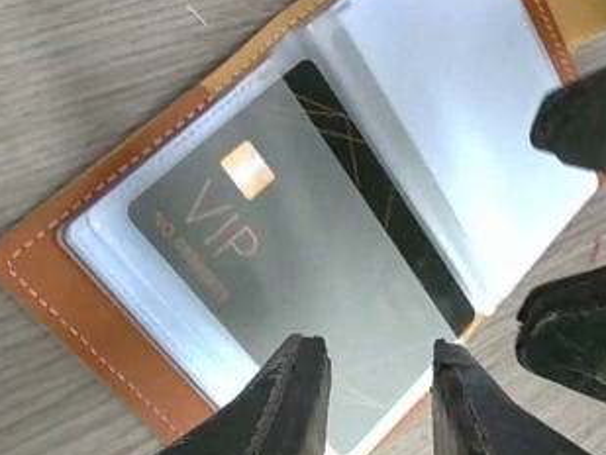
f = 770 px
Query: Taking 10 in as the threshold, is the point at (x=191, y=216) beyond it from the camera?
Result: No
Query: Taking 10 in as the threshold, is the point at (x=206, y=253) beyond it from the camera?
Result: No
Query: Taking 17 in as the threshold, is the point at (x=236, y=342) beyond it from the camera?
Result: No
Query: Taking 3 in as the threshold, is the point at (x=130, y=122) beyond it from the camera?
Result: Yes
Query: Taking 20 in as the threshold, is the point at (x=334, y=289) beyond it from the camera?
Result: No
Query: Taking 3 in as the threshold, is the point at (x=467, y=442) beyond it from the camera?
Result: Yes
